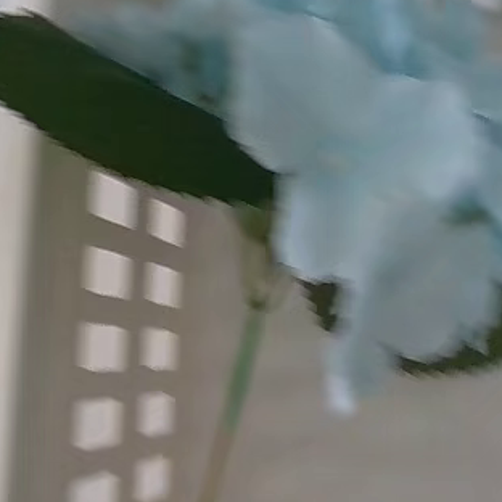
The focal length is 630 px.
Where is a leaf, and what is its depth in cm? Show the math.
Position in the image: (95, 106)
Edges: (88, 158), (136, 74)
Size in the image = √((136 − 88)² + (158 − 74)²) = 97 px
True size ≈ 2.5 cm
Distance = focal length × true size / size in the image = 630 × 2.5 / 97 = 16.2 cm
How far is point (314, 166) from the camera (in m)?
0.15
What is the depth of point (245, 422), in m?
0.26
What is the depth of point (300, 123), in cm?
14.9
